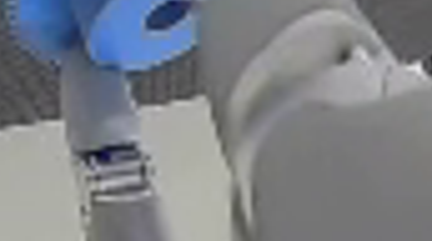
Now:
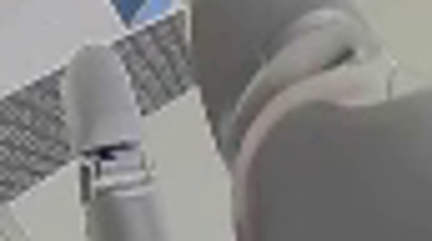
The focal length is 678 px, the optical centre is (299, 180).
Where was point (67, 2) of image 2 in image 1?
out of view
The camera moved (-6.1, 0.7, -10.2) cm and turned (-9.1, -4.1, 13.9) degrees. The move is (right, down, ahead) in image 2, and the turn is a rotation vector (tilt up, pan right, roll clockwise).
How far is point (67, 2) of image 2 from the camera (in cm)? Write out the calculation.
Match in image 1: out of view, so can't triangulate
Estimated depth: about 18.5 cm
